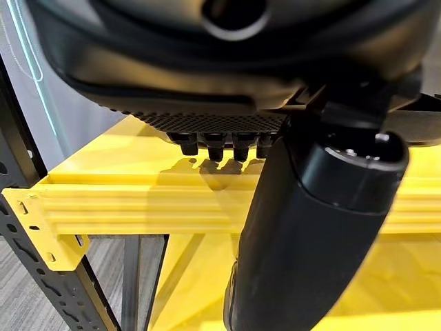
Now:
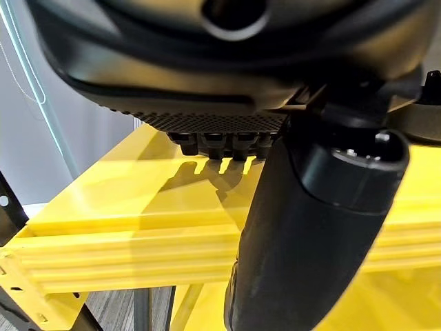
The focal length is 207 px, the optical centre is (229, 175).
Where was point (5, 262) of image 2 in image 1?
[29, 202]
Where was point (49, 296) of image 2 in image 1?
[60, 238]
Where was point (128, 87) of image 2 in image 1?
on the gripper
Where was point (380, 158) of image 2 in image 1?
on the gripper
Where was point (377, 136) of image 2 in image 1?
on the gripper
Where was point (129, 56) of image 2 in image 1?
on the gripper
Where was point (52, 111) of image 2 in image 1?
[48, 89]
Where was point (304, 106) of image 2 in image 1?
on the gripper
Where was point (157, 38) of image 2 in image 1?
on the gripper
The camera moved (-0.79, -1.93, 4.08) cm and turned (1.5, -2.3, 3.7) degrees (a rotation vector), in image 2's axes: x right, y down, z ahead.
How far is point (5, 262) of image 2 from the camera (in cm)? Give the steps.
In image 1: (29, 202)
Lens distortion: too large to triangulate
Estimated depth: about 13.1 cm
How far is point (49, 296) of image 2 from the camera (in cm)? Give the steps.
In image 1: (60, 238)
Lens distortion: small
Without the rotation = (60, 238) rotated by (-1.5, 2.3, -3.7) degrees = (76, 252)
Shift in y = 252 - 296 = -44 px
Pixels from centre = 252 - 175 = 77 px
Depth = (focal length * move down - pixels from centre * move ahead) / shift = (207 * (-1.93) - 77 * 4.08) / (-44) = (-399.51 - 314.16) / (-44) = -713.67 / (-44) = 16.2 cm
